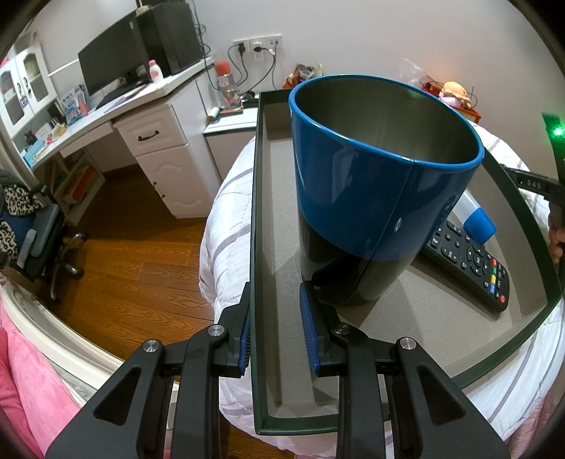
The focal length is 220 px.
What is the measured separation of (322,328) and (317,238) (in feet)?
0.115

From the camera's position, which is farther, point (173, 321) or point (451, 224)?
point (173, 321)

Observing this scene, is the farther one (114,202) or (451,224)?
(114,202)

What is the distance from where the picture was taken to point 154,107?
593 millimetres

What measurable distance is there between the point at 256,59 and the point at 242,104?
276mm

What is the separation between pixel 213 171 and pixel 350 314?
3.312 ft

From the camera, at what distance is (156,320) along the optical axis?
0.830 m

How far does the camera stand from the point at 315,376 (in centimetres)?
10.5

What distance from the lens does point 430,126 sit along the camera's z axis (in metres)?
0.065

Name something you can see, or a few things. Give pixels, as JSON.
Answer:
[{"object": "monitor", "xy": [113, 64]}, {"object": "dark green-rimmed tray", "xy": [255, 226]}, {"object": "black remote", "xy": [469, 265]}, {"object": "blue cap", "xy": [478, 224]}]

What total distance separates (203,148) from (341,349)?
97.6 centimetres

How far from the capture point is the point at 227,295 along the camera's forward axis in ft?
0.471

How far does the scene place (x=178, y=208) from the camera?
41.86 inches

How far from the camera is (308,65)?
2.806 feet

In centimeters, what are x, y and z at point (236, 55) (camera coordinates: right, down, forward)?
(-20.1, -90.4, 83.4)

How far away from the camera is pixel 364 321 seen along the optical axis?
4.72 inches

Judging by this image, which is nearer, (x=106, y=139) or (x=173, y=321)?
(x=173, y=321)

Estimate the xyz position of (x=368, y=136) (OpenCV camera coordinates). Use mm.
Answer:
(43, -44, 87)
